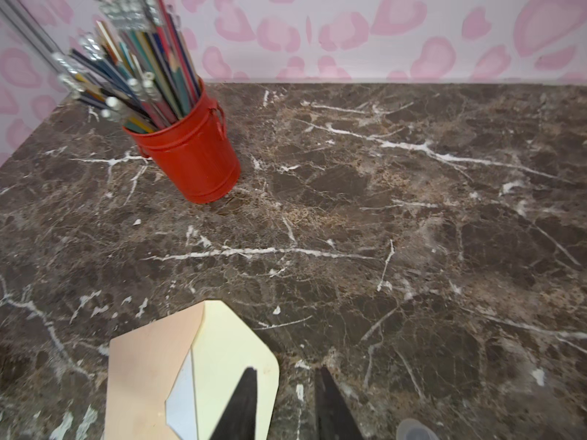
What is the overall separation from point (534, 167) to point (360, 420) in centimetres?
30.9

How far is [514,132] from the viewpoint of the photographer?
310mm

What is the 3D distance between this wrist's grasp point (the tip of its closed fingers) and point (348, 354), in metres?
0.155

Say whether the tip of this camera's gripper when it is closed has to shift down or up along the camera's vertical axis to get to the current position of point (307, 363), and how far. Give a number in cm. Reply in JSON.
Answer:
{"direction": "down", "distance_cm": 7.2}

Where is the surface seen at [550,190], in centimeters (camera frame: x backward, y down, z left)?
(-27.0, -2.9, -26.9)

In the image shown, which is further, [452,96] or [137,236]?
[452,96]

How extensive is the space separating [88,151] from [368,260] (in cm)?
49.5

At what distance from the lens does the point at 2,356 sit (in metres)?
0.269

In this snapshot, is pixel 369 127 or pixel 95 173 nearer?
pixel 369 127

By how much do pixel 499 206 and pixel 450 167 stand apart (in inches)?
2.52

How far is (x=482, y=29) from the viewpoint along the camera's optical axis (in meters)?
0.338

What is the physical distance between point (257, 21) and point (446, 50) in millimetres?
288

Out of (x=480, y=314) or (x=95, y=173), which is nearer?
(x=480, y=314)

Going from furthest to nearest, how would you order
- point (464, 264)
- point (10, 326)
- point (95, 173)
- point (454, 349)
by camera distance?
point (95, 173) > point (10, 326) > point (464, 264) > point (454, 349)

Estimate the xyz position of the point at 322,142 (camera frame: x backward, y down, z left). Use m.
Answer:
(-0.350, -0.103, -0.040)

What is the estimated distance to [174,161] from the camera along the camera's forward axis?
0.267 metres

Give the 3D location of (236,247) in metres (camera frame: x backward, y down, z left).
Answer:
(-0.292, 0.031, 0.069)

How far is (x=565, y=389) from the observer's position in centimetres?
19.5

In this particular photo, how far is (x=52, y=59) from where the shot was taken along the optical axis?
1.768 ft

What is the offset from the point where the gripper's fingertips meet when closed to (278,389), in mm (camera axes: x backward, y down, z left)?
(-125, 90, 9)

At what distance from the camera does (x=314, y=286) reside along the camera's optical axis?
0.845 feet

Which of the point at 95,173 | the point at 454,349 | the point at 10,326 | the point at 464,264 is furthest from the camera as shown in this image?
the point at 95,173

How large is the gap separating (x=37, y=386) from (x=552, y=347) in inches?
19.09

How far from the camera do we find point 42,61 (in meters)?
0.536

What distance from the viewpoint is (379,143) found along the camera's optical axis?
0.333 meters

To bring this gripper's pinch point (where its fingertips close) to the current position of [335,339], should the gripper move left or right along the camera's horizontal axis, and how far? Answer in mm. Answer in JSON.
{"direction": "right", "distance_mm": 43}

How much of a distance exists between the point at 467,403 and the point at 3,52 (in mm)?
904
